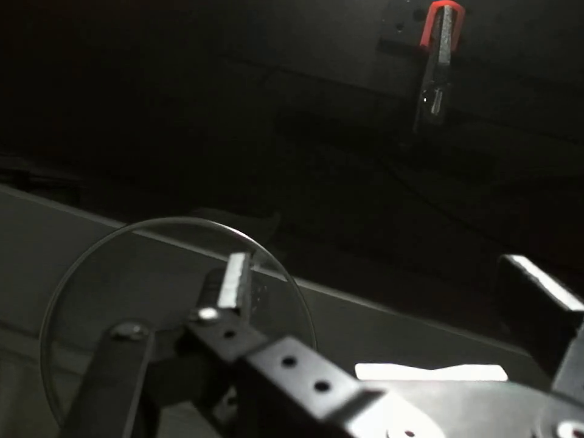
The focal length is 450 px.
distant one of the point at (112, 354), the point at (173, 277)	point at (173, 277)
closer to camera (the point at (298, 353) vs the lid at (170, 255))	point at (298, 353)
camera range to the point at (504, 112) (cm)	38.9
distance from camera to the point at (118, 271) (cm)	41.4
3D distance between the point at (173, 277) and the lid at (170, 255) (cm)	2.1
